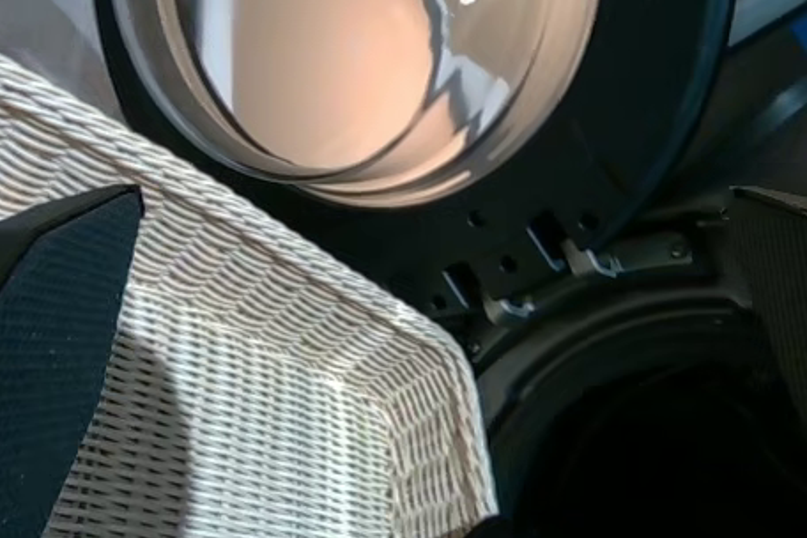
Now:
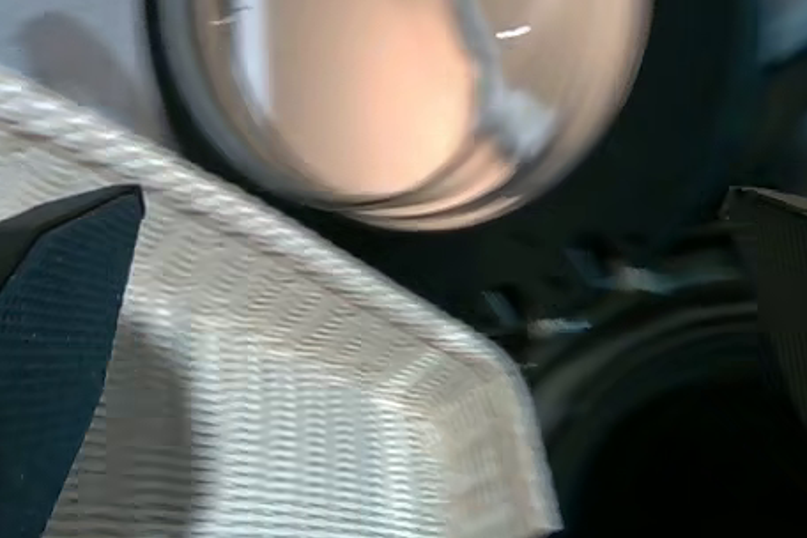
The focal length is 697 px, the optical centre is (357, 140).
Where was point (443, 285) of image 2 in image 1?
[393, 264]
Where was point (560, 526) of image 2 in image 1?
[497, 512]
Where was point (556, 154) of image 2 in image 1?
[507, 130]
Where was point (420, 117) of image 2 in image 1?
[373, 88]
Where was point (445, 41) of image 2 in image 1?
[401, 9]
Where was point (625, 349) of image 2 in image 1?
[576, 334]
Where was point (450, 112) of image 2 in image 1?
[404, 83]
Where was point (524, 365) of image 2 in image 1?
[468, 349]
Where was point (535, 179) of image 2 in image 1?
[486, 155]
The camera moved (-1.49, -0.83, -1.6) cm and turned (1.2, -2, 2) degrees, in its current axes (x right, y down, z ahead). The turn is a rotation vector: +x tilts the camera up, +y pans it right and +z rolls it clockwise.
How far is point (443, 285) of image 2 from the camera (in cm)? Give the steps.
In image 1: (393, 264)
Lens distortion: small
Corrected for the turn = (393, 264) rotated by (-1.2, 2, -2) degrees = (422, 278)
Disparity in x = 422 − 443 = -21 px
Pixels from centre = 422 − 357 = 65 px
Depth = (focal length × move right − pixels from centre × move ahead) / disparity = (697 × (-1.49) − 65 × (-1.6)) / (-21) = (-1038.53 − (-104)) / (-21) = -934.53 / (-21) = 44.5 cm
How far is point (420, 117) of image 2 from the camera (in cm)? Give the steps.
In image 1: (373, 88)
Lens distortion: small
Corrected for the turn = (373, 88) rotated by (-1.2, 2, -2) degrees = (396, 102)
Disparity in x = 396 − 420 = -24 px
Pixels from centre = 396 − 357 = 39 px
Depth = (focal length × move right − pixels from centre × move ahead) / disparity = (697 × (-1.49) − 39 × (-1.6)) / (-24) = (-1038.53 − (-62.4)) / (-24) = -976.13 / (-24) = 40.7 cm
